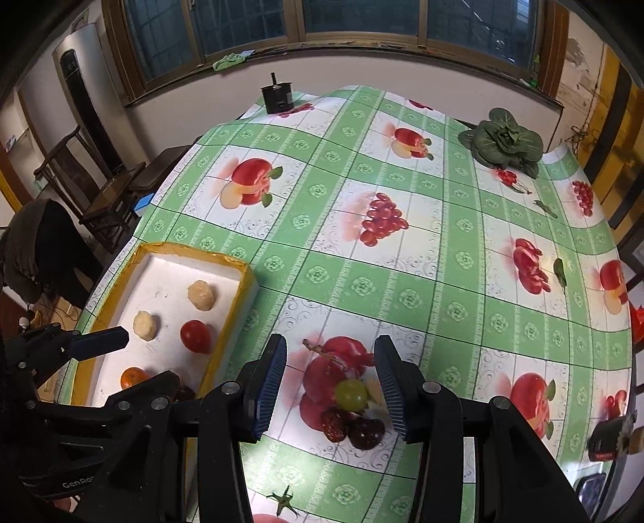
Question: closer one? point [528, 279] / point [313, 192]
Reply in plain English.
Answer: The nearer to the camera, of point [528, 279] and point [313, 192], is point [528, 279].

Question: How far into the scene is point [378, 219], counting from the camera? No need to be exact. Reply in plain English.
Answer: As far as I can tell, point [378, 219] is 29cm from the camera.

Question: Please compute the straight-line distance between point [312, 440] and point [134, 246]. No need to be exact. Reply in plain English.
Answer: As the crow flies, point [312, 440] to point [134, 246] is 35cm.

Question: Which lies at the greater depth: point [312, 440] or point [300, 377]? Reply in plain English.
Answer: Checking point [312, 440] against point [300, 377], the farther from the camera turns out to be point [300, 377].

Question: From where this photo was taken, how far away is point [134, 246]? No need to be exact. Reply in plain English.
Answer: In this image, the depth of point [134, 246] is roughly 28cm.

